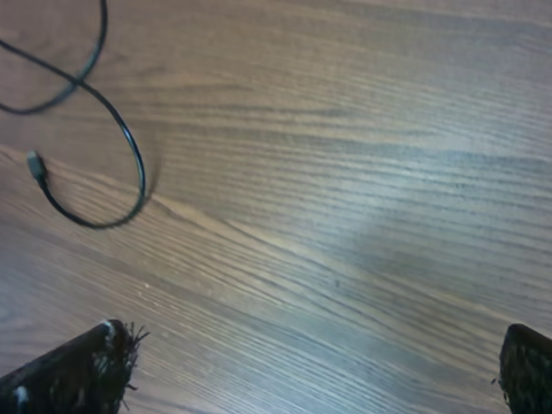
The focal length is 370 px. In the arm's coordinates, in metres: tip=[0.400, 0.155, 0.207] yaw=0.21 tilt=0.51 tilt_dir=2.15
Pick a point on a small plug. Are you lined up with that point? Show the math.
Small plug: pixel (38, 170)
Where the gripper would land: (374, 258)
Gap right in the picture ≈ -0.340 m
Gap up in the picture ≈ 0.080 m
Picture right, in the arm's axes = (cos(yaw), sin(yaw)) = (cos(0.21), sin(0.21)) = (0.978, 0.208)
Picture up, in the arm's axes = (-sin(yaw), cos(yaw)) = (-0.208, 0.978)
Move = gap right × picture right + gap up × picture up = -0.340 × (0.978, 0.208) + 0.080 × (-0.208, 0.978) = (-0.349, 0.008) m
Target = tip + move = (0.400, 0.155) + (-0.349, 0.008) = (0.051, 0.163) m
Distance to move = √((-0.349)² + 0.008²) = 0.349 m
Lined up (within 0.02 m)? 0.349 ≥ 0.02, so no
